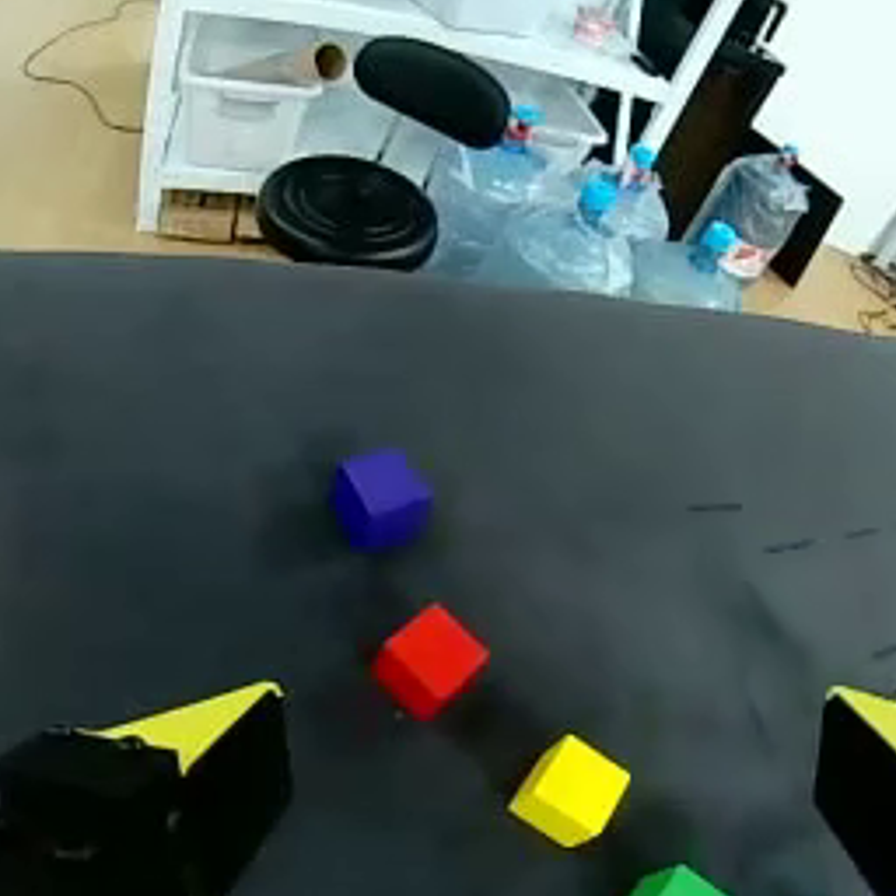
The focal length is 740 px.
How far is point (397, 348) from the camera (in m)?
0.408
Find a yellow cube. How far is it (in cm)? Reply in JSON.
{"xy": [575, 782], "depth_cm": 25.0}
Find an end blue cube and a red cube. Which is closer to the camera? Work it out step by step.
End blue cube: at (383, 502), depth ≈ 30.0 cm
Red cube: at (428, 659), depth ≈ 26.1 cm
Compare the depths: 26.1 < 30.0
Answer: red cube
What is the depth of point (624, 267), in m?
1.362
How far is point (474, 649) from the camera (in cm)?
27.3
